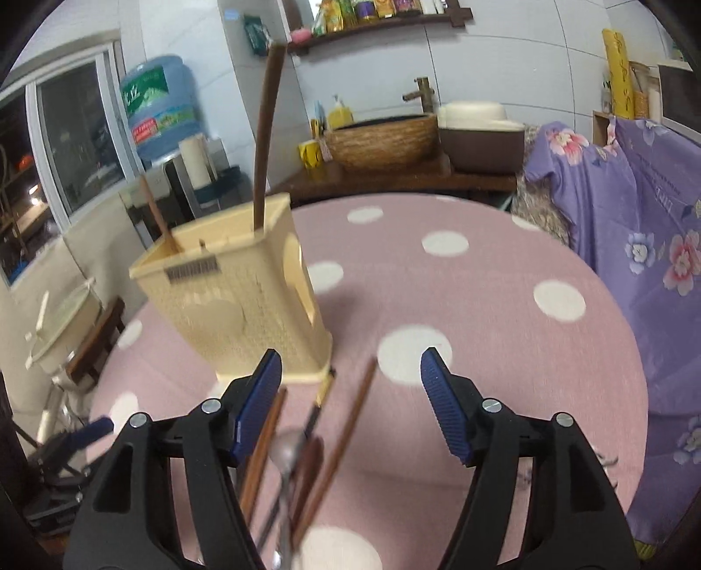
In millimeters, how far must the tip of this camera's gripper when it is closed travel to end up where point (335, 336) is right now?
159

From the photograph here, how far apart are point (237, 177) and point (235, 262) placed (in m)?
0.819

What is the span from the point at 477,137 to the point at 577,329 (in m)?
0.494

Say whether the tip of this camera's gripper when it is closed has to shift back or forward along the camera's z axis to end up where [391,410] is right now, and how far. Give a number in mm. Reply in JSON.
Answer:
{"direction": "forward", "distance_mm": 75}

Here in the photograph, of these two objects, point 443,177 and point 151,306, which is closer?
point 151,306

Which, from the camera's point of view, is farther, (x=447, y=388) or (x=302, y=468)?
(x=302, y=468)

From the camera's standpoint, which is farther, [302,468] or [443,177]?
[443,177]

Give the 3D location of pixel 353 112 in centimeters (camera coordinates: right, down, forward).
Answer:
(0.9, -72.4, 98.3)

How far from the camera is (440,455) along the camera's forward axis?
0.163 m

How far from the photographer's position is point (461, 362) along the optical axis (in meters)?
0.225

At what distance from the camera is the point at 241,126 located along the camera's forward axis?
2.506 ft

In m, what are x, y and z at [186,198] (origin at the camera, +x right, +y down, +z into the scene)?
(-0.532, -0.274, 0.721)

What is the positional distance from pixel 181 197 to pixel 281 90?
58.8cm

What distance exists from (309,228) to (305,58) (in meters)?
0.941

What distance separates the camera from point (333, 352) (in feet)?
0.878

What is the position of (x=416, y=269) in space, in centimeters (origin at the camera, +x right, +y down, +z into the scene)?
(8.5, -1.8, 34.6)

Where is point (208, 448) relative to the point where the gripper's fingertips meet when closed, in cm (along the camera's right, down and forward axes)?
(-3.9, 0.7, -7.5)

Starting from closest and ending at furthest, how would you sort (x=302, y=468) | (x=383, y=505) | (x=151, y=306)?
(x=383, y=505) < (x=302, y=468) < (x=151, y=306)

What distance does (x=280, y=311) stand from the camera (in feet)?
0.605

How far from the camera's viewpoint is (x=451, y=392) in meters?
0.081

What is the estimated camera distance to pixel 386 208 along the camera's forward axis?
1.701 feet

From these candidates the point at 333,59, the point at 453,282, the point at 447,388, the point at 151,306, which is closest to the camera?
the point at 447,388

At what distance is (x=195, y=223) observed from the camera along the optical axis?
21.8 cm

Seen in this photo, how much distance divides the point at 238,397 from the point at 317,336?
15.5 centimetres

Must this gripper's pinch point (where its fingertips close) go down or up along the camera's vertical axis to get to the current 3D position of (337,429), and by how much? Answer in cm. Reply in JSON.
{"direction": "down", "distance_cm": 8.4}

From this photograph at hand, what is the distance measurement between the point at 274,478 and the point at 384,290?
0.242 metres

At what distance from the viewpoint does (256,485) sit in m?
0.162
